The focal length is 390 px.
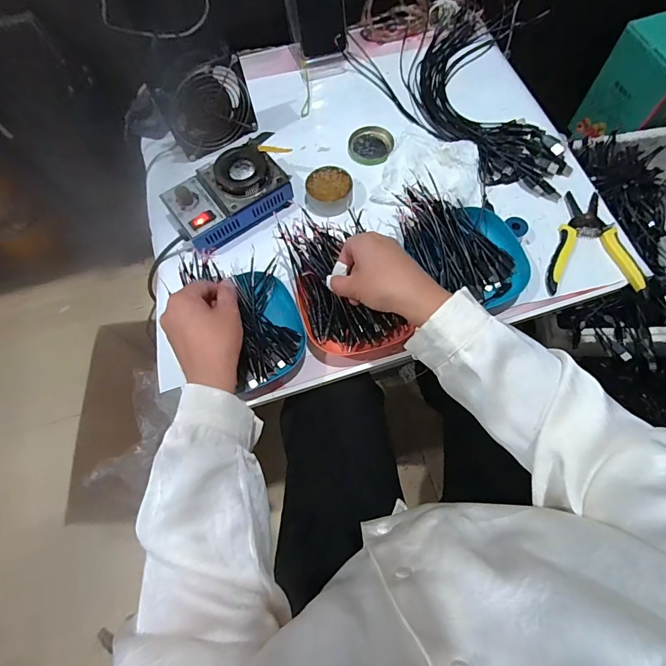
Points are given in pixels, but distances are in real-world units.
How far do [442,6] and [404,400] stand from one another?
30.08 inches

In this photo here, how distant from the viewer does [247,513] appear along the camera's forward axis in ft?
1.084

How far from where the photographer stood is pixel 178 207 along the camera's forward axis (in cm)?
50.8

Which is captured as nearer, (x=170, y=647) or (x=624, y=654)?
(x=624, y=654)

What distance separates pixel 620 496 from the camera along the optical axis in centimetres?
26.5

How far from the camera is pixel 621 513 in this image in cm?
25.8

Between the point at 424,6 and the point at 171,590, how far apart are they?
32.98 inches

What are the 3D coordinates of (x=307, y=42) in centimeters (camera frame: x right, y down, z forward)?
(-4.1, -47.0, 62.4)

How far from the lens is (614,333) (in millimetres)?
657

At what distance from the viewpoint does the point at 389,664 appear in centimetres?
22.1

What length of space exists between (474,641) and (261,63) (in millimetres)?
778

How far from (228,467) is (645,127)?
977 millimetres

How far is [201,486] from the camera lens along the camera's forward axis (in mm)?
318

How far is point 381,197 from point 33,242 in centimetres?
109.0

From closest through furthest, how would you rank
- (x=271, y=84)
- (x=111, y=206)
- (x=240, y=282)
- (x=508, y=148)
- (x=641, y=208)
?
1. (x=240, y=282)
2. (x=508, y=148)
3. (x=271, y=84)
4. (x=641, y=208)
5. (x=111, y=206)

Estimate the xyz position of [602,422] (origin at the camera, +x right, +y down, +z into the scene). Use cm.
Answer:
(20.4, 6.7, 29.0)

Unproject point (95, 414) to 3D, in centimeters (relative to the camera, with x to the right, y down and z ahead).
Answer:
(-45.0, 15.3, 76.6)

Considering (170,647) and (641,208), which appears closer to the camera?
(170,647)

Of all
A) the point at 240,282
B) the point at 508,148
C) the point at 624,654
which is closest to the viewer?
the point at 624,654

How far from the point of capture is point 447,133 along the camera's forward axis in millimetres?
564

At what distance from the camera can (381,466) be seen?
0.497 metres

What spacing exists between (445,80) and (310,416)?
0.561 m

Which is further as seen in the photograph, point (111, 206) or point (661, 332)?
point (111, 206)
